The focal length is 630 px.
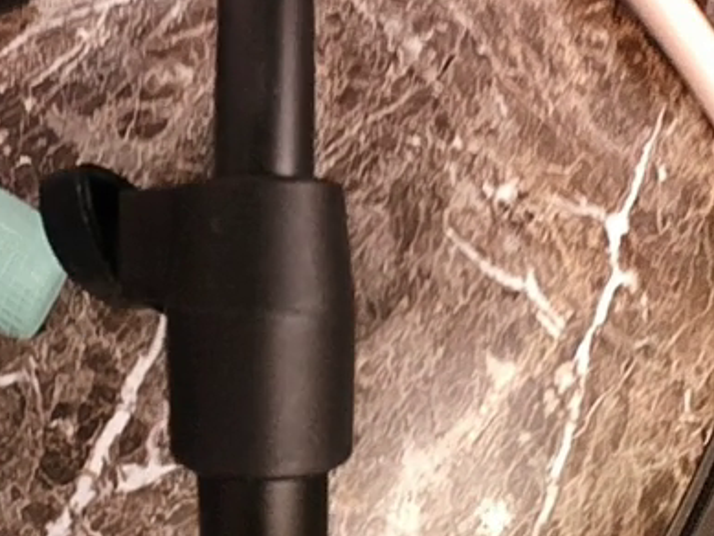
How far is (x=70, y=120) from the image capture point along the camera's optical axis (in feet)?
0.717

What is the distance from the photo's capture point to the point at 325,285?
6.4 cm

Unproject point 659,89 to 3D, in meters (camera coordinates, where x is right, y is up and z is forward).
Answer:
(0.188, 0.105, 0.345)

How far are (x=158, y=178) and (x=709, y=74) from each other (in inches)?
12.61

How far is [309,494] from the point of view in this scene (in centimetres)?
6.7

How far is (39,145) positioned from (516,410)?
0.705ft

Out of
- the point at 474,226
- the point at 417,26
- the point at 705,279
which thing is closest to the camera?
the point at 474,226

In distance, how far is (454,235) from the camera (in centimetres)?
26.2

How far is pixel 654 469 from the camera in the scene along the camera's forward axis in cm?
26.8

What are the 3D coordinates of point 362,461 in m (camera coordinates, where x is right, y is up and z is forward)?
(0.003, -0.070, 0.223)

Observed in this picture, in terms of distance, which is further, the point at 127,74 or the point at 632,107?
the point at 632,107

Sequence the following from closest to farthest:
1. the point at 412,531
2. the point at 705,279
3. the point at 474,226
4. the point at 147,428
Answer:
the point at 147,428 → the point at 412,531 → the point at 474,226 → the point at 705,279

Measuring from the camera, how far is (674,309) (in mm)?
298

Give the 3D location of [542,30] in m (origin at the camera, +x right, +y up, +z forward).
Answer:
(0.105, 0.128, 0.322)

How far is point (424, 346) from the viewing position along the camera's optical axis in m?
0.244

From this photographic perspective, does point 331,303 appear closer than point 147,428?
Yes

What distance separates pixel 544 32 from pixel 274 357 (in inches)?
12.37

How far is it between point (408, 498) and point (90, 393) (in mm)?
121

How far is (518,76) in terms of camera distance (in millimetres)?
303

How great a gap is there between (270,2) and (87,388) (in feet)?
0.555

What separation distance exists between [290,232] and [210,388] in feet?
0.059

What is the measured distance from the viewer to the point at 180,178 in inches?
8.96

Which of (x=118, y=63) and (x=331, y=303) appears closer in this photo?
(x=331, y=303)
